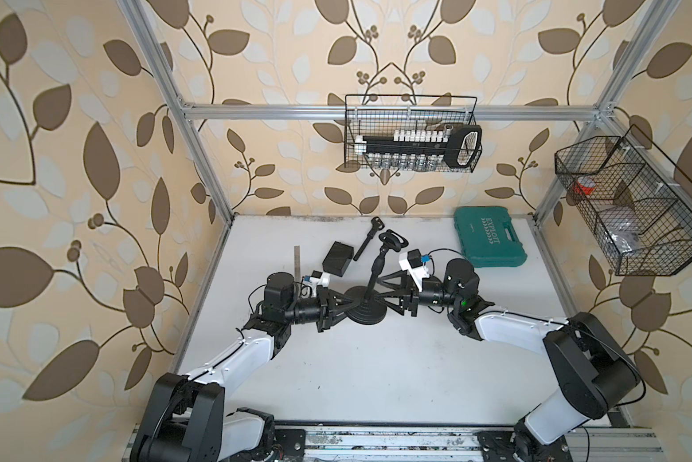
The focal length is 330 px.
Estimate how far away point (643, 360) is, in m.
0.811
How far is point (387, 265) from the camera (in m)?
0.713
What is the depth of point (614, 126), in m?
0.873
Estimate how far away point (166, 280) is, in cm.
91.0
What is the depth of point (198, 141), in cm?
101.6
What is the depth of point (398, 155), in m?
0.877
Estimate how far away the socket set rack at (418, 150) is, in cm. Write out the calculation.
Physical size ≈ 10.5 cm
Edges: (418, 131), (418, 169)
Size in the image = 169 − 131 = 38 px
Distance = focal length × physical size ÷ size in the image = 330 × 10.5 ÷ 38 = 91.2 cm
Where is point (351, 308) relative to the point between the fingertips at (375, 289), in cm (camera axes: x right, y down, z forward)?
-5.6, 4.4, -1.5
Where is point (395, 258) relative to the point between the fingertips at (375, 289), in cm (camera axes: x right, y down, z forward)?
4.1, -7.5, -6.5
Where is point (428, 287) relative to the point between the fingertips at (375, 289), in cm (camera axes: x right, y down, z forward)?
11.8, -0.9, -4.1
